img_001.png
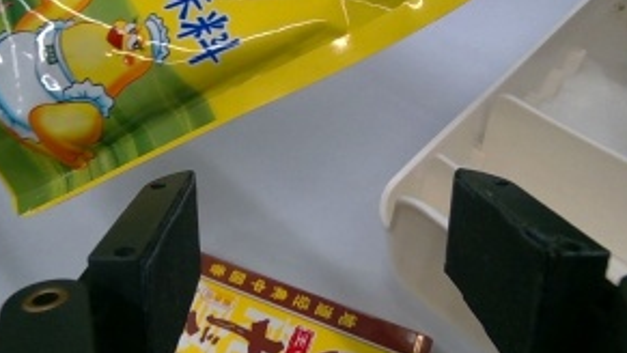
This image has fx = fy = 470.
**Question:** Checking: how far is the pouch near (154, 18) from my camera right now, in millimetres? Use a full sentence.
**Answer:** The depth of the pouch near (154, 18) is 166 millimeters.

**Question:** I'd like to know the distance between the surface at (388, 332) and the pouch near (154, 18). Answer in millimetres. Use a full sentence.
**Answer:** The distance from the surface at (388, 332) to the pouch near (154, 18) is 156 millimeters.

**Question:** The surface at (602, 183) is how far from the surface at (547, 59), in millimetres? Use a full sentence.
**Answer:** The surface at (547, 59) and the surface at (602, 183) sit about 88 millimeters from each other.

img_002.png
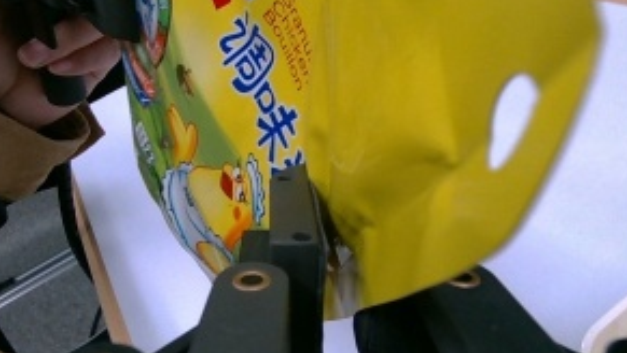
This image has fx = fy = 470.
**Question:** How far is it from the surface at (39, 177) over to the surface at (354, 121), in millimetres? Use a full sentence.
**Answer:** The surface at (354, 121) lies at a distance from the surface at (39, 177) of about 321 millimeters.

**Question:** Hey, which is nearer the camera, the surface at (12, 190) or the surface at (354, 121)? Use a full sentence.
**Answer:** Between the surface at (12, 190) and the surface at (354, 121), the one that comes first in depth is the surface at (354, 121).

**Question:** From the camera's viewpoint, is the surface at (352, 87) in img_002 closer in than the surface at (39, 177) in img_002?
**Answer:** yes

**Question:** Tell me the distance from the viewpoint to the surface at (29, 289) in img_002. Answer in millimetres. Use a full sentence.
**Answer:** The surface at (29, 289) in img_002 appears at a camera distance of 1326 millimeters.

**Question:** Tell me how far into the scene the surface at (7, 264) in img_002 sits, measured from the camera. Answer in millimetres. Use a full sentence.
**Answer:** The camera is separated from the surface at (7, 264) in img_002 by 1432 millimeters.

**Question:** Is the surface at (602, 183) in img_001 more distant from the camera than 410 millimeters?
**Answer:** no

